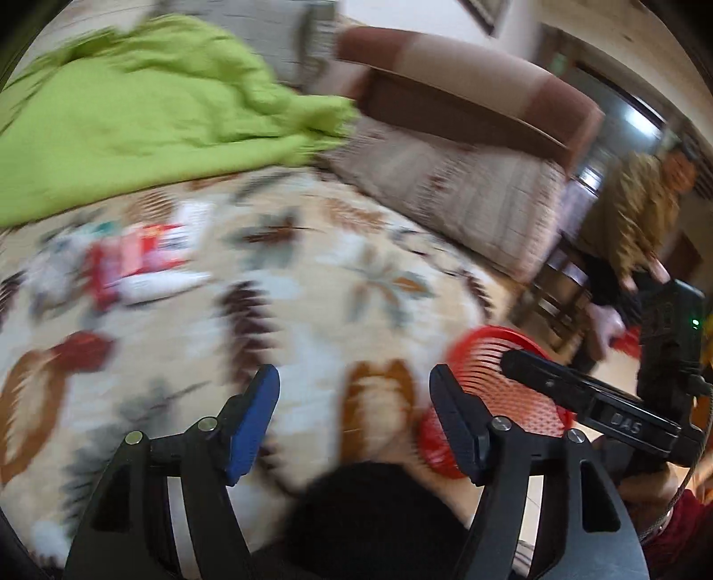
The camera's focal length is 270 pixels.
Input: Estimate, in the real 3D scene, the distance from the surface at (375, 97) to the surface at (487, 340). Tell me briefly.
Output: Approximately 34.6 inches.
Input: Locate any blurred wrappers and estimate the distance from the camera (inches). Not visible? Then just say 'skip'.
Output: (143, 263), 9.6 inches
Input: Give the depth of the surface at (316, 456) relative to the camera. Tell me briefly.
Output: Estimated at 7.9 inches.
